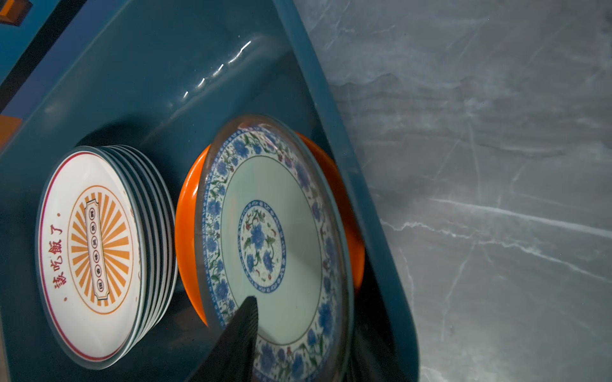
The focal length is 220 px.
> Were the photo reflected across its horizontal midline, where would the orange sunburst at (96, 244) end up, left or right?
Left
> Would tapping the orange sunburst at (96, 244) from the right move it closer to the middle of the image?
No
